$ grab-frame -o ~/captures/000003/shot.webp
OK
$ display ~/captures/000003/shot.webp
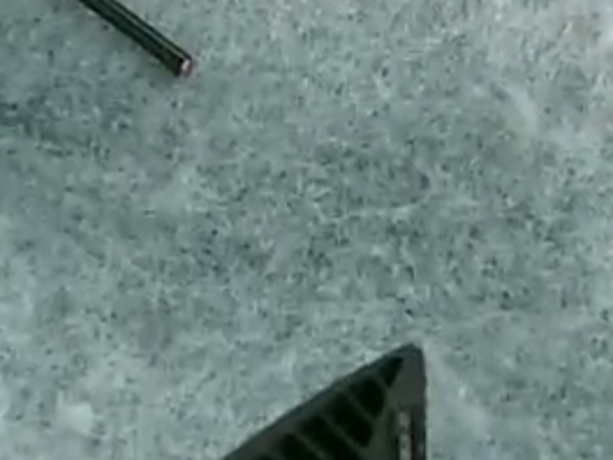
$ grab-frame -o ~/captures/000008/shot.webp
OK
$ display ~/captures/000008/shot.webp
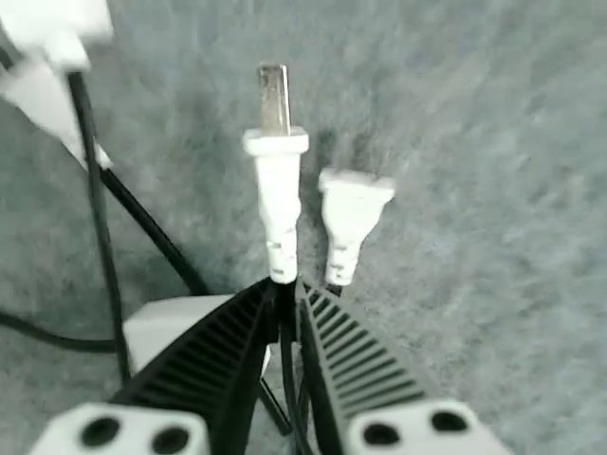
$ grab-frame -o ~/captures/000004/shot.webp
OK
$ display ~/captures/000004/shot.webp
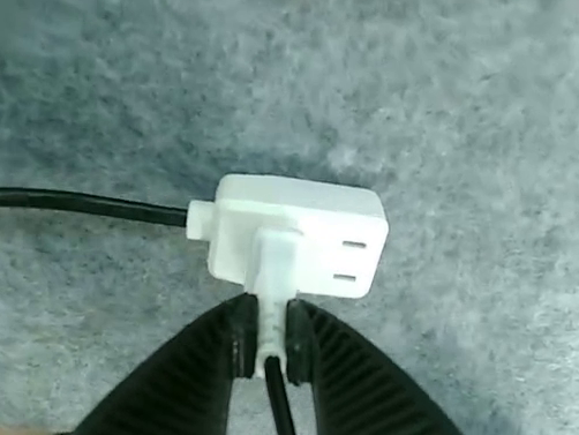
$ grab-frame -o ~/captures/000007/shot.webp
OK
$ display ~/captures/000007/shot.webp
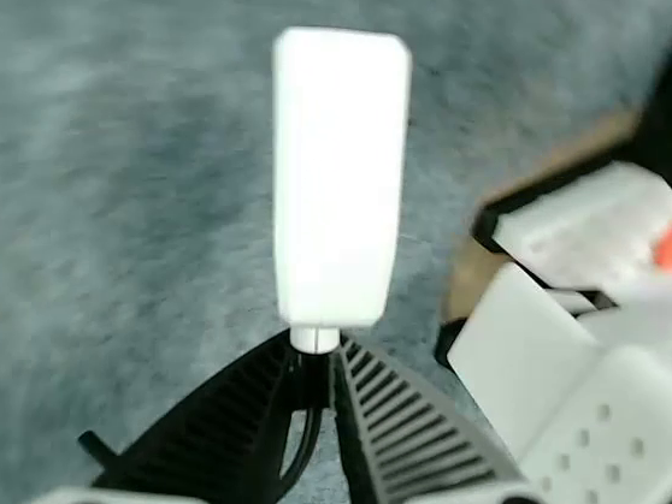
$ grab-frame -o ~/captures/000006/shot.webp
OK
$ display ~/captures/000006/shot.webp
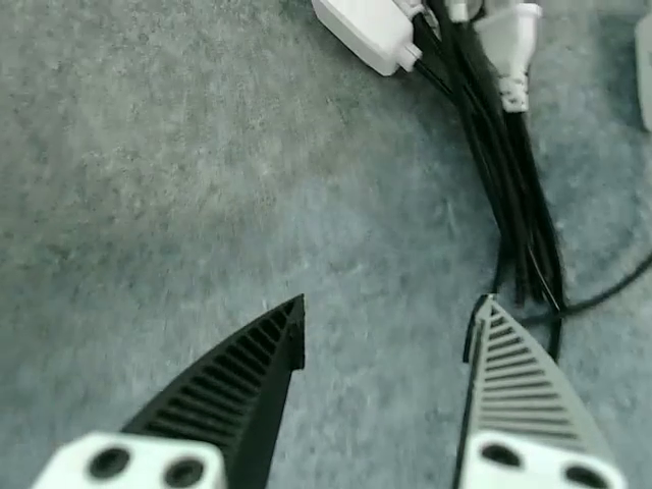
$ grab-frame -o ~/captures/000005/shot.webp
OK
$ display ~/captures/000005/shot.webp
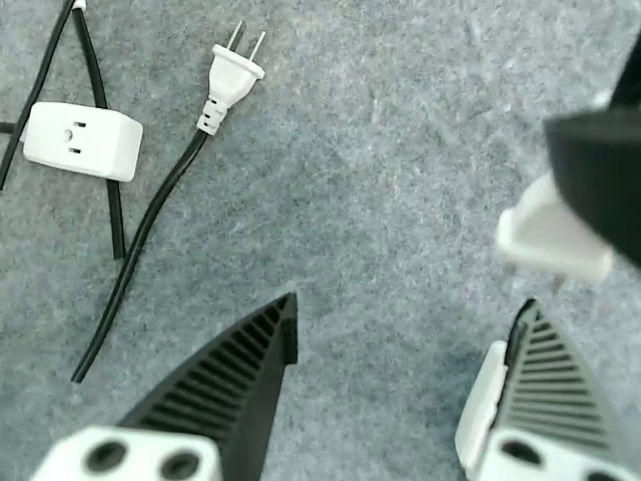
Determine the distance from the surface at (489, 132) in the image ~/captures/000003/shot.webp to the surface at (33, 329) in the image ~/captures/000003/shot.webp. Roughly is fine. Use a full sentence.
The surface at (33, 329) in the image ~/captures/000003/shot.webp lies at a distance from the surface at (489, 132) in the image ~/captures/000003/shot.webp of about 3 inches.

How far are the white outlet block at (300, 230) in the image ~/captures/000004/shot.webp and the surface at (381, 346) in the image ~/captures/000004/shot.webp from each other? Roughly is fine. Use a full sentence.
The distance separating the white outlet block at (300, 230) in the image ~/captures/000004/shot.webp and the surface at (381, 346) in the image ~/captures/000004/shot.webp is roughly 3 inches.

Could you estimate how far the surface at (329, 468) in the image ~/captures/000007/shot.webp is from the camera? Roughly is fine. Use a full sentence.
The camera is separated from the surface at (329, 468) in the image ~/captures/000007/shot.webp by 9 inches.

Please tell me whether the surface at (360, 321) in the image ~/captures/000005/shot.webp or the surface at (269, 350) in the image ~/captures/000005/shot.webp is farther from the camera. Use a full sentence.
Comparing how far the surface at (360, 321) in the image ~/captures/000005/shot.webp and the surface at (269, 350) in the image ~/captures/000005/shot.webp are from the camera, the farther is the surface at (360, 321) in the image ~/captures/000005/shot.webp.

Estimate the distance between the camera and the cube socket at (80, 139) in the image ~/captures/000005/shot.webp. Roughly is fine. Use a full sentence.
The z-distance from the camera to the cube socket at (80, 139) in the image ~/captures/000005/shot.webp is 8 inches.

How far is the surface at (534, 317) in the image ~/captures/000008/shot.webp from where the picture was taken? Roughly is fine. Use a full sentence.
The surface at (534, 317) in the image ~/captures/000008/shot.webp sits 6 inches from the camera.

